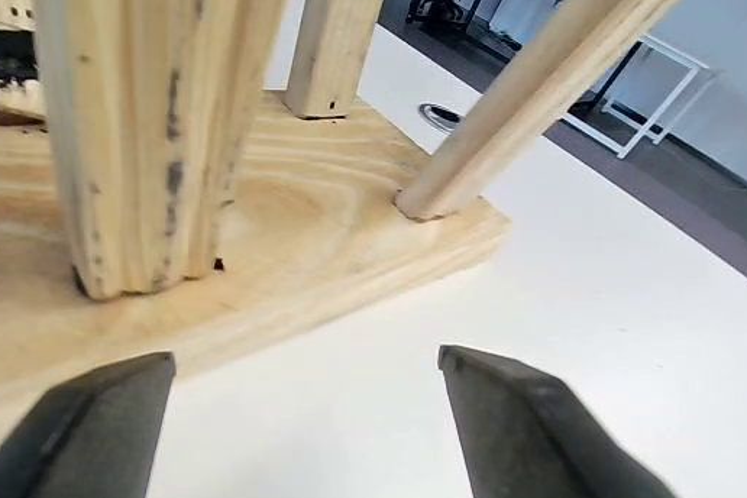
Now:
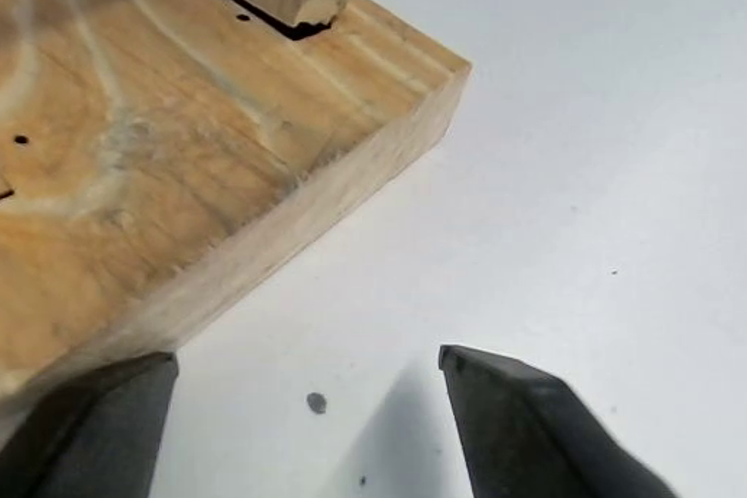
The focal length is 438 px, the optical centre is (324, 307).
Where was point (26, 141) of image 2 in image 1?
moved
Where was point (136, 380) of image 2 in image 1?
on the gripper
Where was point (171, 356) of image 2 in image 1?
on the gripper
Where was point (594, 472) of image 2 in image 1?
on the gripper
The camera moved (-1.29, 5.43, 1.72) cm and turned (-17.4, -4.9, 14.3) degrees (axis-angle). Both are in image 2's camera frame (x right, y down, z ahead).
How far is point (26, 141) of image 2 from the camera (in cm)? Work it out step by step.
In image 1: it moved, so can't triangulate
Estimated depth ≈ 9.9 cm
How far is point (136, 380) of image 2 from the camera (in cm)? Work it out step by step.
In image 1: it moves with the camera, so can't triangulate
Estimated depth ≈ 8.0 cm
